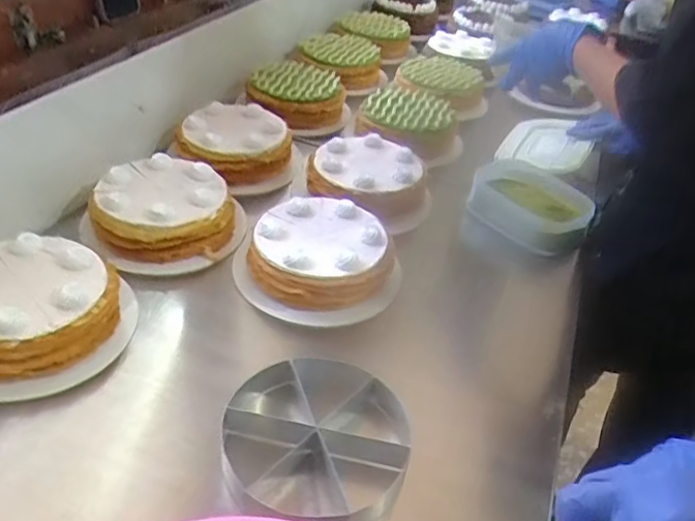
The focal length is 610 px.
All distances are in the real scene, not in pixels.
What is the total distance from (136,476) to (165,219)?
1.012 feet

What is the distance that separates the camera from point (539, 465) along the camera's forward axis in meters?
0.58

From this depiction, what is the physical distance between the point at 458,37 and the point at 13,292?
1.08 meters

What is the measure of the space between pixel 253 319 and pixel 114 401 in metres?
0.18

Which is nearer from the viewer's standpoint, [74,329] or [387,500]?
[387,500]

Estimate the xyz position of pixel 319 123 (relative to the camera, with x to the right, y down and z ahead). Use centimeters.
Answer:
(-5.0, -24.2, 107.4)

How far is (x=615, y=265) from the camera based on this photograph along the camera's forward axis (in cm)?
74.7

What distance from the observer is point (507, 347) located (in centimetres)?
92.5

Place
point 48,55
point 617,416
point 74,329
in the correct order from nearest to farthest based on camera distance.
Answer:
1. point 74,329
2. point 48,55
3. point 617,416

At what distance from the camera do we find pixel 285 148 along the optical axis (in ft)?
3.15

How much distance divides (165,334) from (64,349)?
0.363ft

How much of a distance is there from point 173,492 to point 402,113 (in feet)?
2.32

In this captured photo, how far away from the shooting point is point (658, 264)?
0.72 metres

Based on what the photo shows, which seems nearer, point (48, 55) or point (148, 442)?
point (148, 442)

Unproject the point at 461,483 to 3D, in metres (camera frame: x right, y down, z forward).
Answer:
(0.107, 0.208, 0.569)

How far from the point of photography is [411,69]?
1.18m

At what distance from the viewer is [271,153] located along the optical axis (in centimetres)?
90.9

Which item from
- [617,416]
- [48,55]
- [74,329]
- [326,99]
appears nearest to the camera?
[74,329]

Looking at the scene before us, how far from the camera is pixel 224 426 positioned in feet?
1.87

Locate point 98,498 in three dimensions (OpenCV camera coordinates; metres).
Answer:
(-0.207, 0.198, 0.506)

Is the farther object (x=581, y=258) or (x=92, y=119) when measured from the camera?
(x=92, y=119)

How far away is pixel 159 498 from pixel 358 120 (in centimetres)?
68.1

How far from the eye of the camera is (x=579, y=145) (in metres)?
1.02
